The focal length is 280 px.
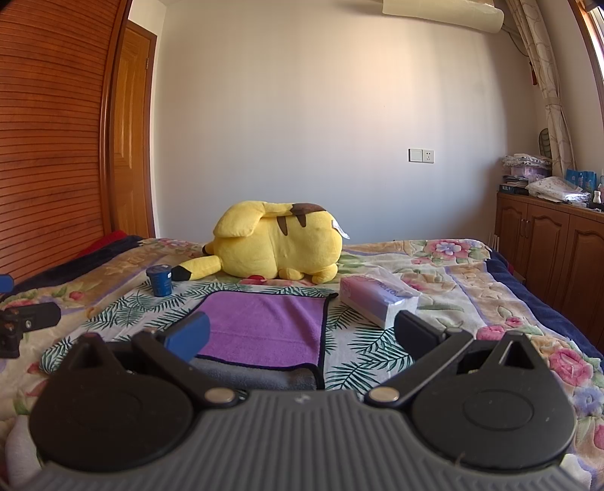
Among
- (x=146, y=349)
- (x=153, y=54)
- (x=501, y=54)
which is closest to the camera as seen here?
(x=146, y=349)

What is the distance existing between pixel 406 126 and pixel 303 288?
138.7 cm

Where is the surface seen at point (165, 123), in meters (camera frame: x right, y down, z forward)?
(-1.028, -0.923, 1.749)

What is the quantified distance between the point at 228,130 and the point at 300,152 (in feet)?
1.692

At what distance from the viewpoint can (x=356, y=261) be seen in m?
0.911

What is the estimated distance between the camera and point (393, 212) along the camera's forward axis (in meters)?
1.699

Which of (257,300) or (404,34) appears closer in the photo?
(257,300)

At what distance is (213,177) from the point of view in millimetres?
1811

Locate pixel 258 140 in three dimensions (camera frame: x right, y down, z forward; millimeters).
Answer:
(-290, -696, 1703)

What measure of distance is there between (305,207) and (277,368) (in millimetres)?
516

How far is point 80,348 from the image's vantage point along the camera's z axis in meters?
0.064

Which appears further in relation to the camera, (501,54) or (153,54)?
(153,54)

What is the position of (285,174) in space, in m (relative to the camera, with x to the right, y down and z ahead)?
(-0.115, -0.469, 1.740)

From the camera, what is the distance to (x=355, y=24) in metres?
1.400

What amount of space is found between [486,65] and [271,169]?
171.7 cm

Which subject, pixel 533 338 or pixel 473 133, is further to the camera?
pixel 473 133

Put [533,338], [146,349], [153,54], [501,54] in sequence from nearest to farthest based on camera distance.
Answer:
[146,349] → [533,338] → [501,54] → [153,54]

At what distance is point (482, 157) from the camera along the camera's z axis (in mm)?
1502

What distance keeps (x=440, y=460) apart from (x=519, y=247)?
1.765 metres

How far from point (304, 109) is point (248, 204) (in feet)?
3.661

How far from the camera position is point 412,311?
1.659 ft

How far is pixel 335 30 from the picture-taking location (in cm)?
143.3

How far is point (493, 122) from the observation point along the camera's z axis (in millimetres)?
1421
